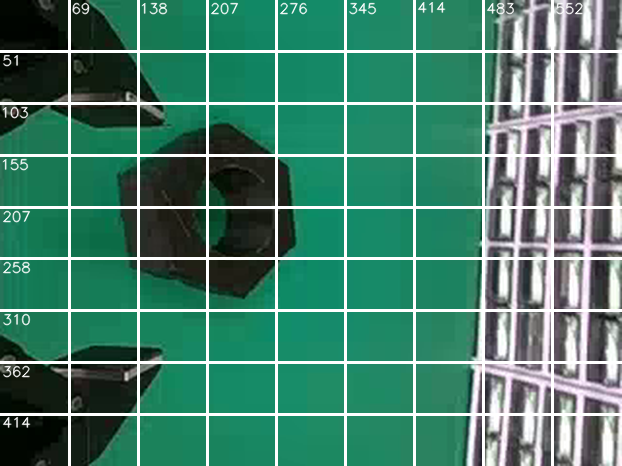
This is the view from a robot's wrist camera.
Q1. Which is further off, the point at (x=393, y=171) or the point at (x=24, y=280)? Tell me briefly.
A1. The point at (x=393, y=171) is the more distant one.

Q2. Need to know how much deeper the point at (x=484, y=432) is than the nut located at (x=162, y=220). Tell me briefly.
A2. Estimated 31.3 cm.

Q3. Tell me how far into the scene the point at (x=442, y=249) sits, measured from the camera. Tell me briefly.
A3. Depth: 48.9 cm.

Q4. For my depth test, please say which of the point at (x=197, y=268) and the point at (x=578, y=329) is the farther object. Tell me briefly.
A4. The point at (x=578, y=329) is the farther one.

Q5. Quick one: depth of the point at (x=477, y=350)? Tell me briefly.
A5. Around 55.7 cm.

